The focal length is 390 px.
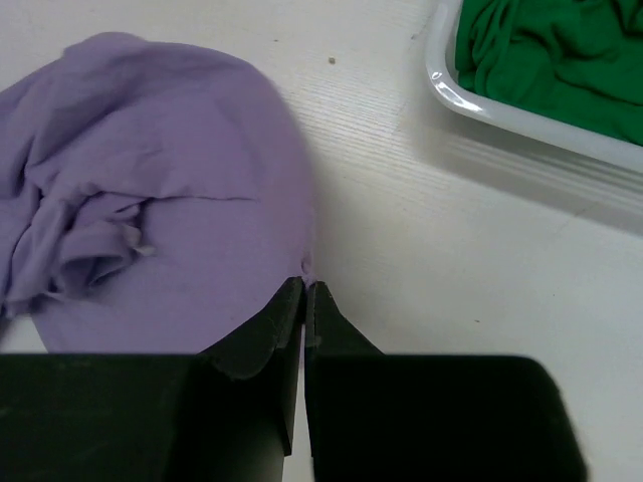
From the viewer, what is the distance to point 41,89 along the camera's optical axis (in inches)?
13.79

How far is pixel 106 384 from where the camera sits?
34mm

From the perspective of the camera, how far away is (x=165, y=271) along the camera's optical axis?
0.360 m

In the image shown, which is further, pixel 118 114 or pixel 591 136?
pixel 118 114

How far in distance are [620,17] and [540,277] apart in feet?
0.704

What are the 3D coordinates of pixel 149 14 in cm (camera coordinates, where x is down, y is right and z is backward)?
(-22.7, -16.8, -37.9)

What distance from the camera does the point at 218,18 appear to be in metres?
0.369

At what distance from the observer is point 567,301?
0.343 m

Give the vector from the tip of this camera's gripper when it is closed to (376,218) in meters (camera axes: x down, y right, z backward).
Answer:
(-0.043, 0.056, -0.211)

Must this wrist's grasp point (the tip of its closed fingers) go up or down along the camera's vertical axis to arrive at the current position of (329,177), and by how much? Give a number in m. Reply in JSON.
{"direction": "up", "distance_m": 0.081}

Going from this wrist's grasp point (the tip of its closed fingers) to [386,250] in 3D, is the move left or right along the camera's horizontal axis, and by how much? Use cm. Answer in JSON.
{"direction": "right", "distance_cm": 6.5}

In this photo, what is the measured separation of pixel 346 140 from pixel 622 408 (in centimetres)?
34.2

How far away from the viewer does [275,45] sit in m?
0.363

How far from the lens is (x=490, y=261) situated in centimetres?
34.9

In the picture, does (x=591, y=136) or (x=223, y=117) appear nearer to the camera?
(x=591, y=136)

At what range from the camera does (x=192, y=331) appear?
1.178 ft

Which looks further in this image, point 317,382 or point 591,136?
point 591,136

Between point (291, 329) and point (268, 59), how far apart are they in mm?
326

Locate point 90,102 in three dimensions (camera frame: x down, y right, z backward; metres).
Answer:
(-0.124, -0.199, -0.335)

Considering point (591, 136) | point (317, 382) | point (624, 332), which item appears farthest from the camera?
point (624, 332)

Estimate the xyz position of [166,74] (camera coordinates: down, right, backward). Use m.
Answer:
(-0.149, -0.134, -0.336)

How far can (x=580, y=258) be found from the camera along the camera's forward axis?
1.114 feet

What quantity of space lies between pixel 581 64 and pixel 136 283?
421 millimetres

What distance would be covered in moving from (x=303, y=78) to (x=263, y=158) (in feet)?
0.287

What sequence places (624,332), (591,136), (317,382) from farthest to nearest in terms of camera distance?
(624,332) > (591,136) > (317,382)

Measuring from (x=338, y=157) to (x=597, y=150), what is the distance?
199 millimetres

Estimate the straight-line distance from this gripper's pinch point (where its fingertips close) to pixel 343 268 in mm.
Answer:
219
